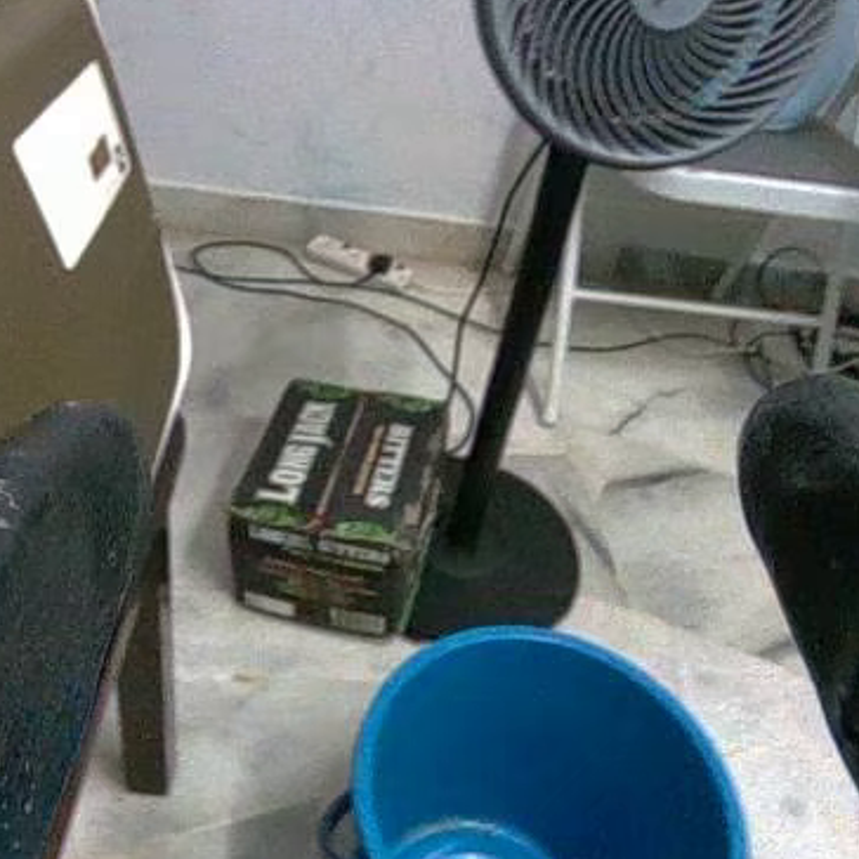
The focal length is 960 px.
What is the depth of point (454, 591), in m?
1.059
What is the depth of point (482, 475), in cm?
104.1
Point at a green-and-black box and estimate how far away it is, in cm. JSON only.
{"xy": [331, 506], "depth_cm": 95.3}
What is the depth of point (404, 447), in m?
1.019
